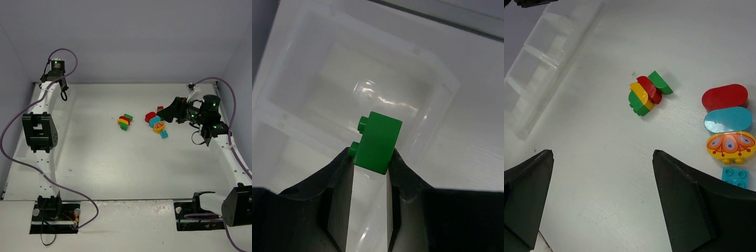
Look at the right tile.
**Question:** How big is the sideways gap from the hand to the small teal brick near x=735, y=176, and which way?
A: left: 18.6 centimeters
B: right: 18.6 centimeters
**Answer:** B

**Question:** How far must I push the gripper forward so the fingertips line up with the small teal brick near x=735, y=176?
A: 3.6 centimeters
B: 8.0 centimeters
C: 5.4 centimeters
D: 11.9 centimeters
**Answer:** C

